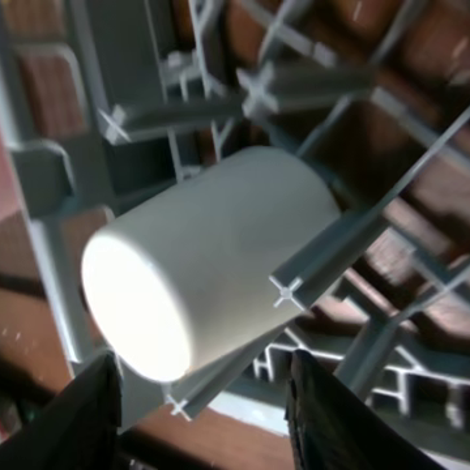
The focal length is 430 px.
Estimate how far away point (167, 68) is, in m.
0.21
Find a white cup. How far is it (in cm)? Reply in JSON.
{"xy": [183, 259], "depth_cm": 13.1}
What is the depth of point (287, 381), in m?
0.23
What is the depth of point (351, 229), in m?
0.14
